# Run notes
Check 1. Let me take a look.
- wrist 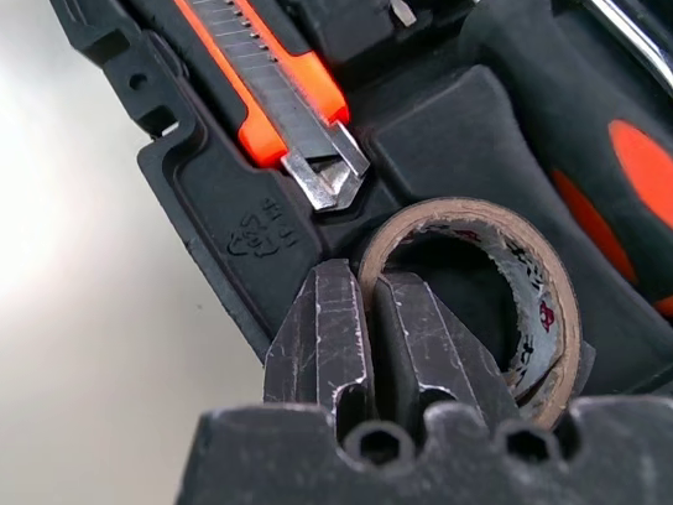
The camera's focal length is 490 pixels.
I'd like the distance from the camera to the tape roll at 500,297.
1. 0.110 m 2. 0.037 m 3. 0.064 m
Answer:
1. 0.110 m
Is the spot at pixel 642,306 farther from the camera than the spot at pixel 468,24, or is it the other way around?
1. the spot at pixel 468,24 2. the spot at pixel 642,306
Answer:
1. the spot at pixel 468,24
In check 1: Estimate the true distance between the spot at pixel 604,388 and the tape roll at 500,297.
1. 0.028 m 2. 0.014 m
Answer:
1. 0.028 m
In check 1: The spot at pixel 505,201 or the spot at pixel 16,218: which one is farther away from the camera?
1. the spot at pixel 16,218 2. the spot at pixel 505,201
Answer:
1. the spot at pixel 16,218
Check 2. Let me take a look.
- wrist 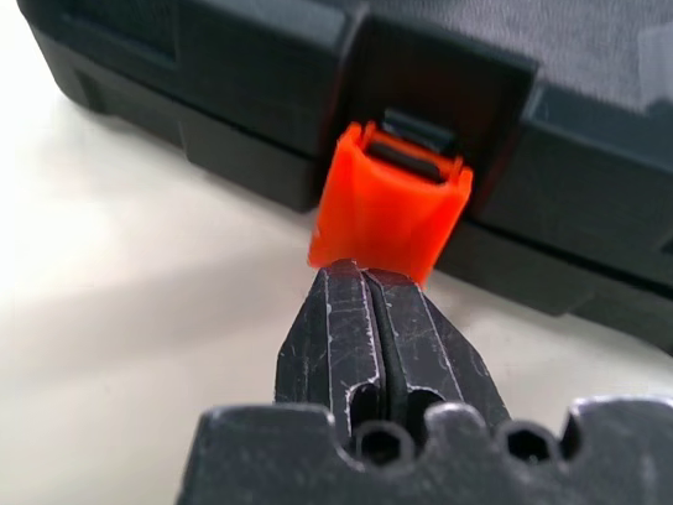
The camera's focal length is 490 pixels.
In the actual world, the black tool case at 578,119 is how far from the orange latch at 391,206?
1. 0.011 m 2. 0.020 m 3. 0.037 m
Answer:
3. 0.037 m
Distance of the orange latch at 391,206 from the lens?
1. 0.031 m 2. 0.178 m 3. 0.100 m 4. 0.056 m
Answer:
3. 0.100 m
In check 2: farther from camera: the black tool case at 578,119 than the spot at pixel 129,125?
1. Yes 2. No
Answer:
2. No
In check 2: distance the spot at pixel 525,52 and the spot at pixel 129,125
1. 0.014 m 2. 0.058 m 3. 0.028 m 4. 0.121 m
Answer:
4. 0.121 m
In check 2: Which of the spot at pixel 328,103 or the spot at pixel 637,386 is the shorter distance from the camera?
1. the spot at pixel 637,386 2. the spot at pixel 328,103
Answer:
2. the spot at pixel 328,103
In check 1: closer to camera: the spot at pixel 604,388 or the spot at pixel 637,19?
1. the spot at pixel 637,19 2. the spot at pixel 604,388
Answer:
2. the spot at pixel 604,388
